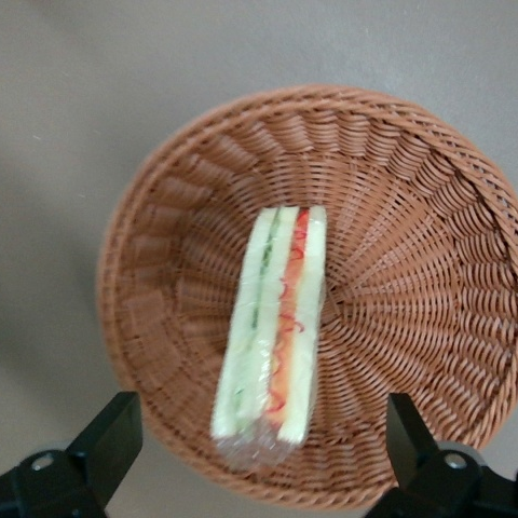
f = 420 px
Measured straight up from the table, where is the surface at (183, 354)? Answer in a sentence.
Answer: Measured up from the table, the surface at (183, 354) is at 1.5 cm.
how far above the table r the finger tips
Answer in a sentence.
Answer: To bring its tips level with the table, the hand must descend 16.7 cm.
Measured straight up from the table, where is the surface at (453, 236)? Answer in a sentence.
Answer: The surface at (453, 236) is 1.7 cm above the table.
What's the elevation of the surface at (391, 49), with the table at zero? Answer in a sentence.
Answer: Relative to the table, the height of the surface at (391, 49) is 0.0 cm.
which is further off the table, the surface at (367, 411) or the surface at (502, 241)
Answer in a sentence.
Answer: The one that's higher is the surface at (502, 241).
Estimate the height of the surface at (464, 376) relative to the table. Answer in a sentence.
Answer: The surface at (464, 376) is 3.5 cm above the table.
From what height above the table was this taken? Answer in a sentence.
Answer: The lens's height over the table is 31.4 cm.
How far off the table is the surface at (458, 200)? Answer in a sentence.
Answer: Relative to the table, the height of the surface at (458, 200) is 3.7 cm.
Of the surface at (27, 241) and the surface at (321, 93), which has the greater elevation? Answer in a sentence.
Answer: The one that's higher is the surface at (321, 93).
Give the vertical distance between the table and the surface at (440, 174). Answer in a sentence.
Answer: Measured up from the table, the surface at (440, 174) is at 3.9 cm.
